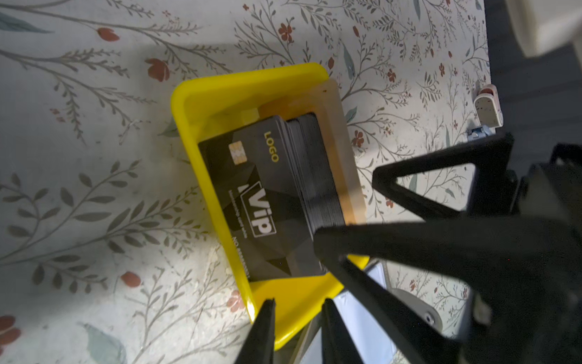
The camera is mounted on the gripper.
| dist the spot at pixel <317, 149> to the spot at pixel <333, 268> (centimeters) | 6 |
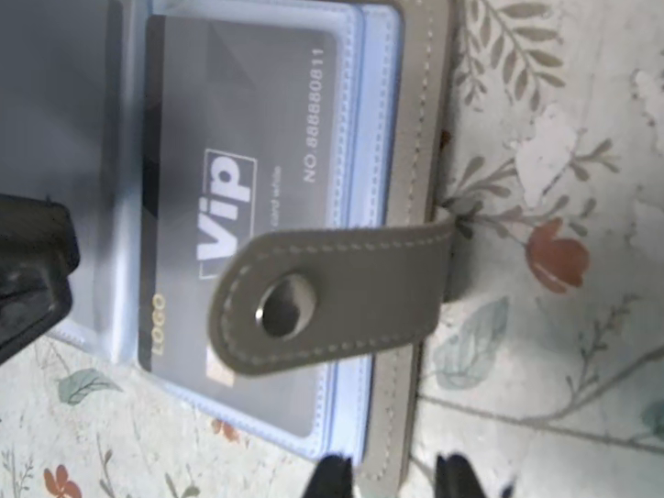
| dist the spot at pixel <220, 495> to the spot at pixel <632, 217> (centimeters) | 13 |
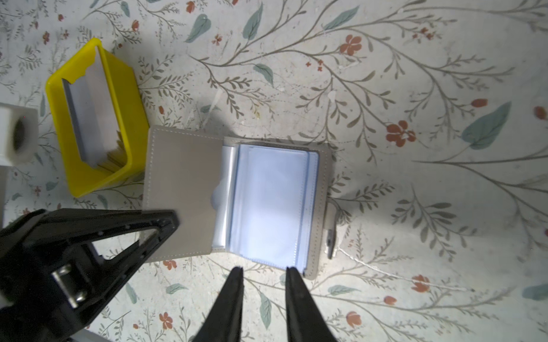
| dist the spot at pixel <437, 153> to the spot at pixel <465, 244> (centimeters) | 6 |
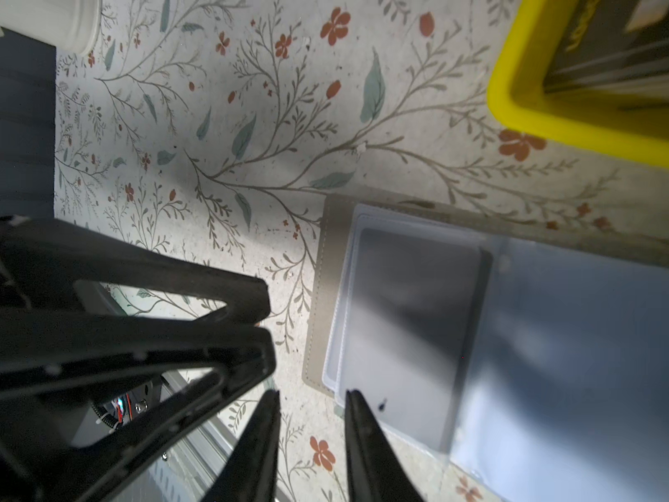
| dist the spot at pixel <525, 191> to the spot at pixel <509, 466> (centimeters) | 10 |
